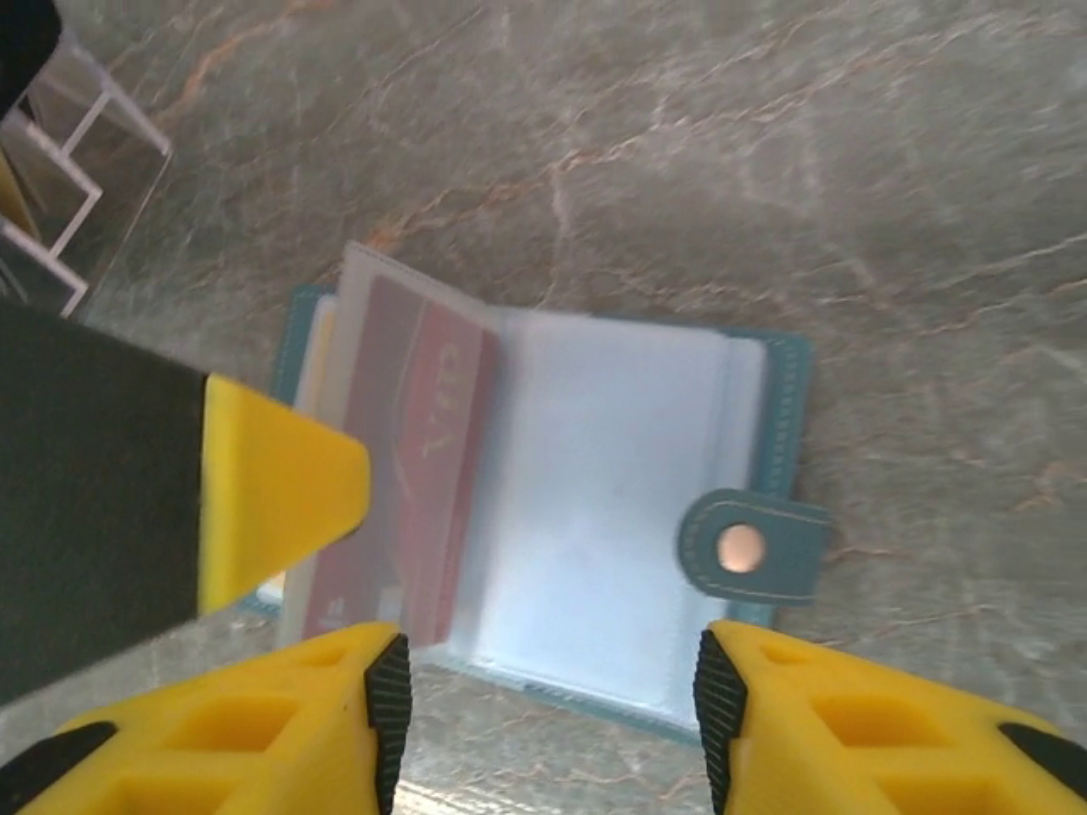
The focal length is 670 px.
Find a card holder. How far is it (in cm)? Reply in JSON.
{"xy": [549, 561], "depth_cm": 17.2}
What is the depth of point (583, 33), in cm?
20.1
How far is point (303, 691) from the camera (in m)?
0.070
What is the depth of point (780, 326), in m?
0.172
